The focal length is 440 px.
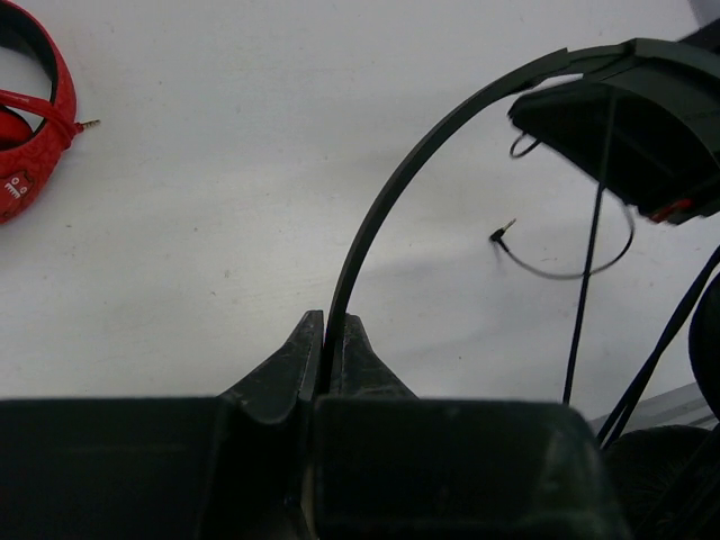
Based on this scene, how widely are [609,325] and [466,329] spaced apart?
0.155 metres

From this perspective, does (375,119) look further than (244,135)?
Yes

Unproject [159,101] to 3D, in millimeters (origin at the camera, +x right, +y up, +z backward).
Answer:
(-168, 150, -381)

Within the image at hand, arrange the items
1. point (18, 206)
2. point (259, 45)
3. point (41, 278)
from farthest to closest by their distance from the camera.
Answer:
point (259, 45)
point (41, 278)
point (18, 206)

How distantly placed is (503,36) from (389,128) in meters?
0.188

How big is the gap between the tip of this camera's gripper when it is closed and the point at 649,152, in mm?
176

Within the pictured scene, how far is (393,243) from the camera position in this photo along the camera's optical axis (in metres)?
0.402

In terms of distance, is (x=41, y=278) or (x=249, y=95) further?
(x=249, y=95)

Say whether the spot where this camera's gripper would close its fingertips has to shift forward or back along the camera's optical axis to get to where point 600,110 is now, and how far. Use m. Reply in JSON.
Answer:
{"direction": "forward", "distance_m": 0.053}

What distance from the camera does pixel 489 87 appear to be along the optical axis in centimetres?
10.8

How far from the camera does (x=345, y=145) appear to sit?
1.353ft

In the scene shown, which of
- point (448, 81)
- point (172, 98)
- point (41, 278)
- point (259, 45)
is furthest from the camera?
point (448, 81)

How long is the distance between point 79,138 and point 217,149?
0.361ft

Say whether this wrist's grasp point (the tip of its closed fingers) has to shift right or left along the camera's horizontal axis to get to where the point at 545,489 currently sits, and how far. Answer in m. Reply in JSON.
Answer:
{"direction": "right", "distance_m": 0.019}

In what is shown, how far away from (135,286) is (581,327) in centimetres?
40.3

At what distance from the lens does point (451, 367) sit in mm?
390

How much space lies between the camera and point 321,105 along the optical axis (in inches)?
16.37

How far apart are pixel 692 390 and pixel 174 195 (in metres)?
0.523

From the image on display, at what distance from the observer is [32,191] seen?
313 mm

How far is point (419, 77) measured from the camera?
44.7 cm

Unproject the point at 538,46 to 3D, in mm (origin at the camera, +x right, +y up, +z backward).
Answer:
(210, 257, -493)

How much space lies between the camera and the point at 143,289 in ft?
1.136

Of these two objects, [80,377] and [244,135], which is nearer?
[80,377]

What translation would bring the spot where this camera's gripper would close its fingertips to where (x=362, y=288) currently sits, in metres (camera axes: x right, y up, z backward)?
(0.015, 0.004, -0.237)

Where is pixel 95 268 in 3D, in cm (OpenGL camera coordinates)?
(-20.0, 0.5, -34.2)

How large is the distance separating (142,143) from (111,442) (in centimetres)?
39.4

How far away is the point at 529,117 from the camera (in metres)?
0.211
